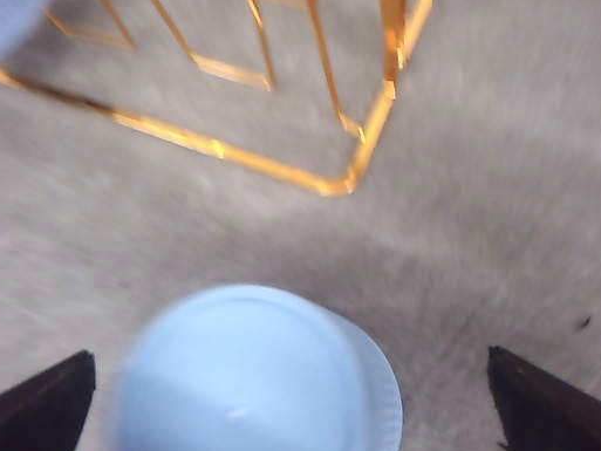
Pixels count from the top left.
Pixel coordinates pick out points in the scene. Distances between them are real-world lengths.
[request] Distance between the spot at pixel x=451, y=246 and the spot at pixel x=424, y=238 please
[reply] 0.012 m.
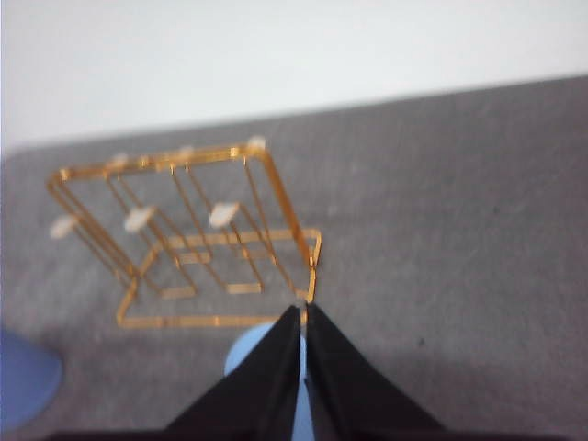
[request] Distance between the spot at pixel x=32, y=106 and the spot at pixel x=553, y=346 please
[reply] 1.028 m.
